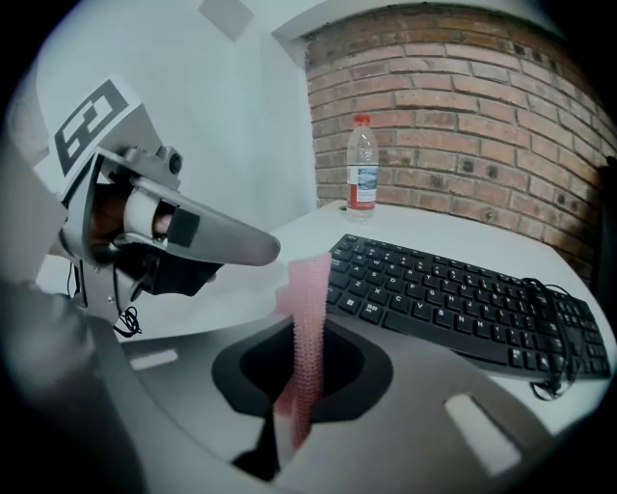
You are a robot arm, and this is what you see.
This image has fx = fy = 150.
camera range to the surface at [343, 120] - 39 cm
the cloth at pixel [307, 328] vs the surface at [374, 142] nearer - the cloth at pixel [307, 328]
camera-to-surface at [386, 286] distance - 12 cm
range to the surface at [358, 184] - 27 cm
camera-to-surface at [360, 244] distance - 19 cm
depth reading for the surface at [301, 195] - 55 cm
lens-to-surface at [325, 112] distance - 41 cm
